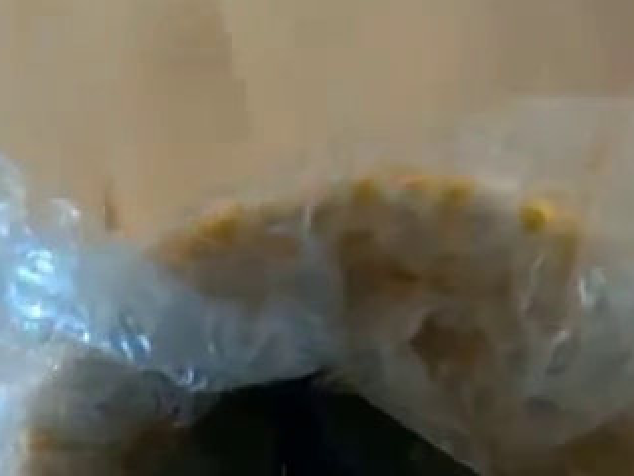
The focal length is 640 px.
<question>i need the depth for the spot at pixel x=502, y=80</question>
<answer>About 15.9 cm.</answer>
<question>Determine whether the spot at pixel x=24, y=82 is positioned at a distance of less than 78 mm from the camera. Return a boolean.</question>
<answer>false</answer>
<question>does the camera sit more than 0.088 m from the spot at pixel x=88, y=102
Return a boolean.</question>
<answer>true</answer>
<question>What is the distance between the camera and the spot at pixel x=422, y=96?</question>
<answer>Around 16.0 cm.</answer>
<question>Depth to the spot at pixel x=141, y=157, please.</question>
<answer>It's 16.0 cm away.</answer>
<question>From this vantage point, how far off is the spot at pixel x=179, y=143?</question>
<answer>16.0 cm or so.</answer>
